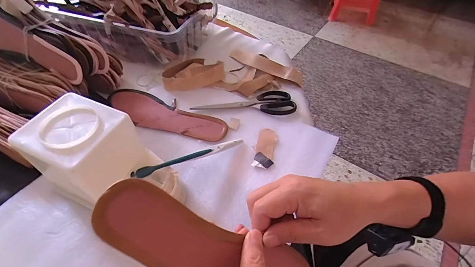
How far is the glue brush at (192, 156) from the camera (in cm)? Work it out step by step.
Opposite edges: (130, 176), (242, 139)
Actual size across the line of sight ≈ 17.8 cm
Size in the image = √((242 − 130)² + (176 − 139)²) = 118 px
Focal length ≈ 250 px
Depth = focal length × actual size ÷ size in the image = 250 × 17.8 ÷ 118 = 37.7 cm
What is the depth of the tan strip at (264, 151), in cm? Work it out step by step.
Opposite edges: (269, 128), (261, 167)
Actual size across the line of sight ≈ 6.8 cm
Size in the image = √((269 − 261)² + (167 − 128)²) = 40 px
Depth = focal length × actual size ÷ size in the image = 250 × 6.8 ÷ 40 = 42.5 cm
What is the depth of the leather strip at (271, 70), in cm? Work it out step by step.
Opposite edges: (231, 51), (303, 80)
Actual size across the line of sight ≈ 17.8 cm
Size in the image = √((303 − 231)² + (80 − 51)²) = 78 px
Depth = focal length × actual size ÷ size in the image = 250 × 17.8 ÷ 78 = 57.1 cm
